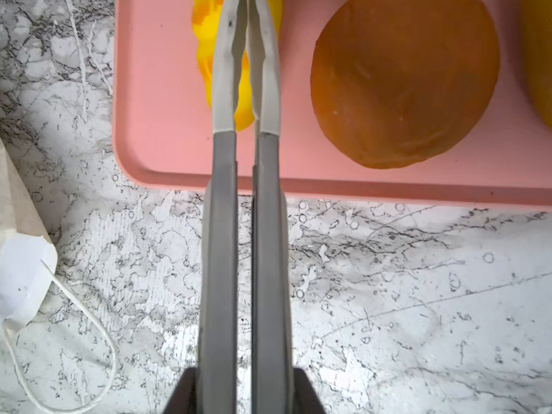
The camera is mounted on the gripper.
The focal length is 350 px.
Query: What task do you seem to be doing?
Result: Picking up or placing a yellow item on a tray
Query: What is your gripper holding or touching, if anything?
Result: Its tips are at a yellow and orange object, which it seems to be gripping or touching.
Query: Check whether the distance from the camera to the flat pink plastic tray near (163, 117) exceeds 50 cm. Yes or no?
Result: no
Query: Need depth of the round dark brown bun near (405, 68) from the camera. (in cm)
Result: Approximately 17.0 cm.
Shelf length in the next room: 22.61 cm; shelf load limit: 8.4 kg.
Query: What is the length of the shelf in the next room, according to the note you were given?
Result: 22.61 cm
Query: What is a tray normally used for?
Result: A tray is normally used for holding and carrying items such as food or dishes.
